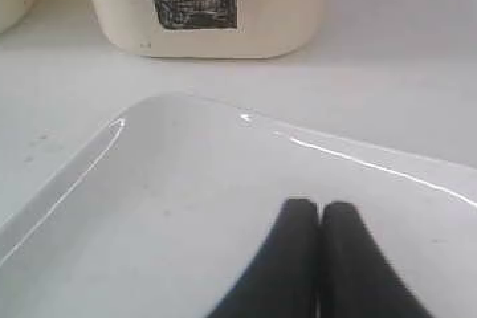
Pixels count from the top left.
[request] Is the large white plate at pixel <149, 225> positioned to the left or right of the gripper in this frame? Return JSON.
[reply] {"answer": "left"}
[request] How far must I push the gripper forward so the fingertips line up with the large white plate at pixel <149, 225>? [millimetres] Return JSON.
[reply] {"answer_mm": 190}
